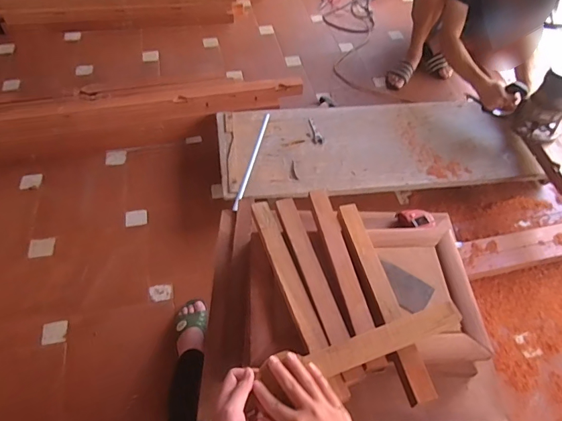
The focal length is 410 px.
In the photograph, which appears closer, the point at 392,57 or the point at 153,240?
the point at 153,240

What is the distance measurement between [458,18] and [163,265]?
4.726 ft

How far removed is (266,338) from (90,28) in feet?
7.14

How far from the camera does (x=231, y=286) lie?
73.3 centimetres

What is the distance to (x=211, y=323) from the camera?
71.7 centimetres

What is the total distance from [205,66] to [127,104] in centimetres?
59.3

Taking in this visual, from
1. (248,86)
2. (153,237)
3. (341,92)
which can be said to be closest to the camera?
(153,237)

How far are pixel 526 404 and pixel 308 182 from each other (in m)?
0.89

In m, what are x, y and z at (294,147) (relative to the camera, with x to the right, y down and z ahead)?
(0.047, -0.228, 1.490)

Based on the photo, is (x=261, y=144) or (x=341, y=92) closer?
(x=261, y=144)

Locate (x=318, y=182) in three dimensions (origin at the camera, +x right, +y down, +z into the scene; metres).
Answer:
(0.126, -0.096, 1.384)

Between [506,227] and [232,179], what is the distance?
0.99 meters

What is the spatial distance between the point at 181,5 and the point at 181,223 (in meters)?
1.43

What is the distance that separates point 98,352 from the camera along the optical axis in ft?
3.79

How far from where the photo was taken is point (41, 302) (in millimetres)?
1275

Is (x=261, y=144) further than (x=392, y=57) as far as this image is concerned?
No

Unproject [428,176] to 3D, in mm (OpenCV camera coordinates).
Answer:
(510, -117, 1416)

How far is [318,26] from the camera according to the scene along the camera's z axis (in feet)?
7.37

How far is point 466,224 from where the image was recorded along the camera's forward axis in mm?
1449

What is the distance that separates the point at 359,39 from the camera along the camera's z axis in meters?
2.17

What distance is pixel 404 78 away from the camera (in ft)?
6.43

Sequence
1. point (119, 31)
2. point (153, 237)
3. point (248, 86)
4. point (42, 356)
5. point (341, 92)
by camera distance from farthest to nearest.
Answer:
1. point (119, 31)
2. point (341, 92)
3. point (248, 86)
4. point (153, 237)
5. point (42, 356)

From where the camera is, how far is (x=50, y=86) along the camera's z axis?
6.060 feet
